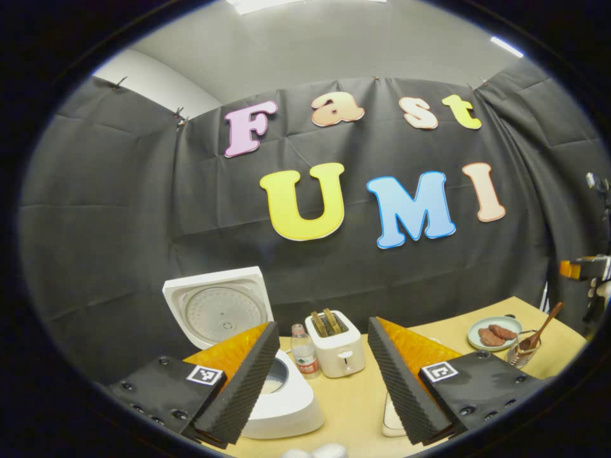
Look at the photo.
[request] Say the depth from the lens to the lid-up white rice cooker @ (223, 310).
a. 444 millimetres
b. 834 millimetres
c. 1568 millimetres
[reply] a
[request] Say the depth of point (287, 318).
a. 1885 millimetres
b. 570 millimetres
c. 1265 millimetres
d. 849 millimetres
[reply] d
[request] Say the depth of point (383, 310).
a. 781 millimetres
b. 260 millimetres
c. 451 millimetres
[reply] a
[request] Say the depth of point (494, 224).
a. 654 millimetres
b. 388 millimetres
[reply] a
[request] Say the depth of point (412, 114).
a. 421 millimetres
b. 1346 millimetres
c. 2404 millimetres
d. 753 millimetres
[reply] d
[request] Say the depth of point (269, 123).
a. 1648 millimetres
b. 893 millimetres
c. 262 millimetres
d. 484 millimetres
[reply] b
